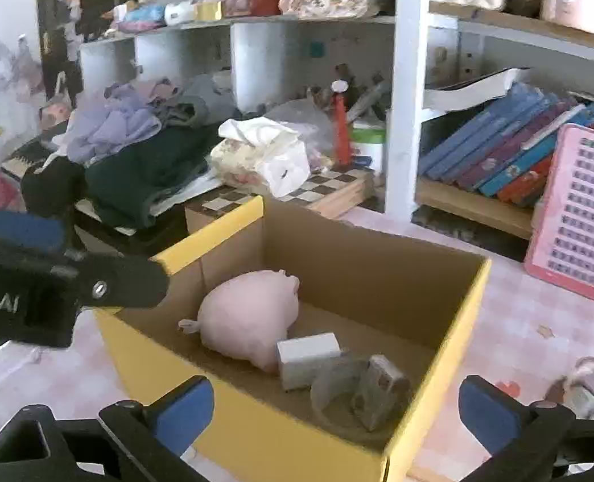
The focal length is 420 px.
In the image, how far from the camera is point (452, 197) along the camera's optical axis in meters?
0.63

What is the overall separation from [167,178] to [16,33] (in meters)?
2.14

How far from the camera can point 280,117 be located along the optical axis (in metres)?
0.74

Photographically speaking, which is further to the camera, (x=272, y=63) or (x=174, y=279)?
(x=272, y=63)

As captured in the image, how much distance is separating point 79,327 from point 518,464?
0.48 metres

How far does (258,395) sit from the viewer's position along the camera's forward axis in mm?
352

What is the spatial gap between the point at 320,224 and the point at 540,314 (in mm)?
281

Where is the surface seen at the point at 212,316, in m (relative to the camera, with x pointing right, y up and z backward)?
(-0.074, -0.064, -0.359)

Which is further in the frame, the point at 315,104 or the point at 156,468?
the point at 315,104

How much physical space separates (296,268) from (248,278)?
7.3 centimetres

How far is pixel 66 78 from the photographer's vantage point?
1881 millimetres

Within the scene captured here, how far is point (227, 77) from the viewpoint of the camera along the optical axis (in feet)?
3.01

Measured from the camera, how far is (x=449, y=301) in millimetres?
355

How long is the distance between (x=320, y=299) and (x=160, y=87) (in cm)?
64.6

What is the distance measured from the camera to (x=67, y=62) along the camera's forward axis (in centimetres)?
183.1

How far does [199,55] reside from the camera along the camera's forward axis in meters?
1.18

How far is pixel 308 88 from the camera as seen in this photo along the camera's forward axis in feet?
2.80

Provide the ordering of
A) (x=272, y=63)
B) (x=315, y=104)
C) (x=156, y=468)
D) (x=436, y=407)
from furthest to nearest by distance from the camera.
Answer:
1. (x=272, y=63)
2. (x=315, y=104)
3. (x=436, y=407)
4. (x=156, y=468)

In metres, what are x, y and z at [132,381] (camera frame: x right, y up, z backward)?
(-0.134, -0.109, -0.309)

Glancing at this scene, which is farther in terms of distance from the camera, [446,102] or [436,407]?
[446,102]

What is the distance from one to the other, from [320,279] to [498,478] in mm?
377

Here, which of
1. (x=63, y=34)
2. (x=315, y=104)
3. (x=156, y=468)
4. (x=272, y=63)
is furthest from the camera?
(x=63, y=34)

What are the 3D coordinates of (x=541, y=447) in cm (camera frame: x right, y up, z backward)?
(4.5, -3.7, -6.2)
